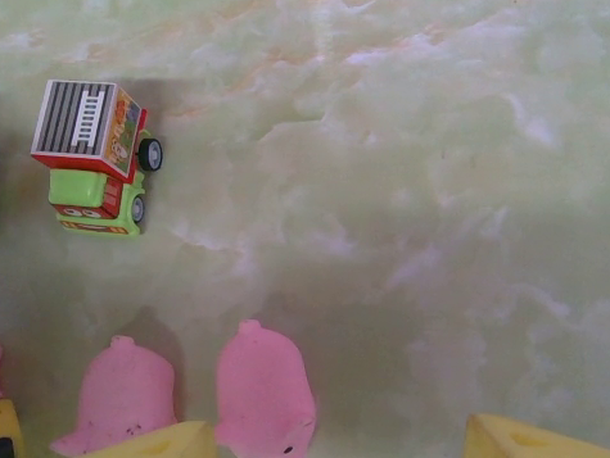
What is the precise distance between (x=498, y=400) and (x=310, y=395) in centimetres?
6.5

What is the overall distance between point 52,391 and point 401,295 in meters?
0.14

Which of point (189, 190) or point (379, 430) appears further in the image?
point (189, 190)

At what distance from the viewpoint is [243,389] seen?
0.510 ft

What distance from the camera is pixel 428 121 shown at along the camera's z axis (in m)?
0.20

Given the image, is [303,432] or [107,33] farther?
[107,33]

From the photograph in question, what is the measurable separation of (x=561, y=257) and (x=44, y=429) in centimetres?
20.0

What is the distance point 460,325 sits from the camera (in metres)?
0.17

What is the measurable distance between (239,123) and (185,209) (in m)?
0.04

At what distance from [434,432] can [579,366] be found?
0.06m

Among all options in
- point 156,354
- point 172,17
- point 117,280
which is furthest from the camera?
point 172,17

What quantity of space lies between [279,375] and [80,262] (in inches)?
3.84

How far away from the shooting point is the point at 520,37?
0.655 feet

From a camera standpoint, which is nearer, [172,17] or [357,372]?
[357,372]

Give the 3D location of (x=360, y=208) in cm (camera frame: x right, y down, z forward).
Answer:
(2.1, -0.8, 19.1)

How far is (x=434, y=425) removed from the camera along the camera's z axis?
6.60 inches

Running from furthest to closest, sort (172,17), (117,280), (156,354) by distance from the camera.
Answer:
(172,17) > (117,280) > (156,354)

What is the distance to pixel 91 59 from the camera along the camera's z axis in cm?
22.4

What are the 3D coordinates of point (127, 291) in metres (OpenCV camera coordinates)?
(-0.068, 0.024, 0.195)

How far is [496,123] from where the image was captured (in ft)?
0.63

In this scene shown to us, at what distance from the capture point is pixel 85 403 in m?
0.16

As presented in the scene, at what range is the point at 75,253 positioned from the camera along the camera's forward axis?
20.2 cm

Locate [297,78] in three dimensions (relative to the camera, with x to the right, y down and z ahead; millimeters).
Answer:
(-3, -62, 208)
